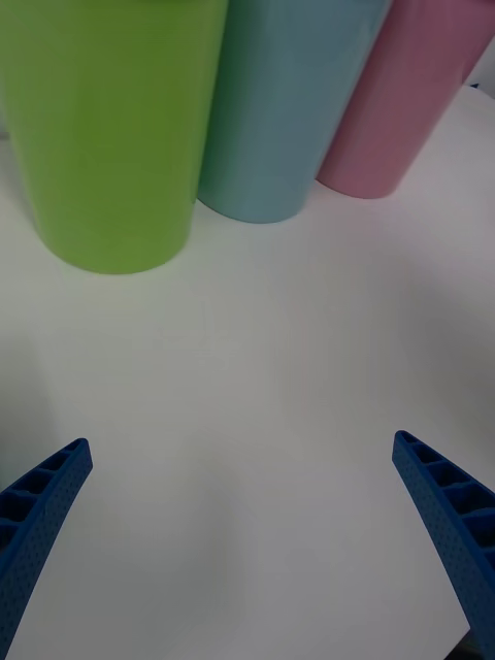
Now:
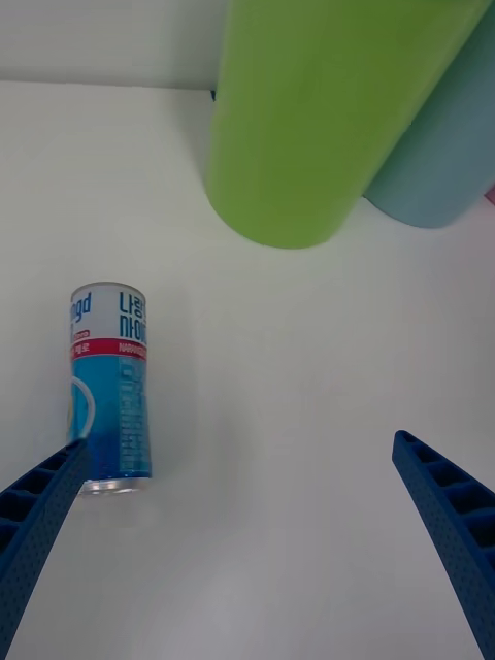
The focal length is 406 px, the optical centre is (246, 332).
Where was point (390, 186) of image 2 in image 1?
[219, 187]
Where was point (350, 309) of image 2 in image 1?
[204, 312]
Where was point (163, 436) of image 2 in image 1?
hidden
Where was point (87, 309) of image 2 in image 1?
out of view
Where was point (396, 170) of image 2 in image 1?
[219, 171]
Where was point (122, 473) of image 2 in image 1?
out of view
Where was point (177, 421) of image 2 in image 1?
hidden
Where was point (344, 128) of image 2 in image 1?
[124, 136]
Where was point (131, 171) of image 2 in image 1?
out of view
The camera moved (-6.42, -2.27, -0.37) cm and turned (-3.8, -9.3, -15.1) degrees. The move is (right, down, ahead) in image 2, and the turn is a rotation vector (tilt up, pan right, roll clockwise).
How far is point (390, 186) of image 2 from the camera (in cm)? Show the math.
In image 1: (219, 187)
Lens distortion: small
With the camera's turn undone = (219, 187) rotated by (3.8, 9.3, 15.1) degrees = (328, 161)
Shift in x = 328 − 390 = -62 px
Pixels from centre = 328 − 246 = 82 px
Depth = (focal length × move right − pixels from centre × move ahead) ÷ shift = (406 × (-6.42) − 82 × (-0.37)) ÷ (-62) = (-2606.52 − (-30.34)) ÷ (-62) = -2576.18 ÷ (-62) = 41.6 cm
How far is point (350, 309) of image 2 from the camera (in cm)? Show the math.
In image 1: (204, 312)
Lens distortion: small
With the camera's turn undone = (204, 312) rotated by (3.8, 9.3, 15.1) degrees = (280, 284)
Shift in x = 280 − 350 = -70 px
Pixels from centre = 280 − 246 = 34 px
Depth = (focal length × move right − pixels from centre × move ahead) ÷ shift = (406 × (-6.42) − 34 × (-0.37)) ÷ (-70) = (-2606.52 − (-12.58)) ÷ (-70) = -2593.94 ÷ (-70) = 37.1 cm
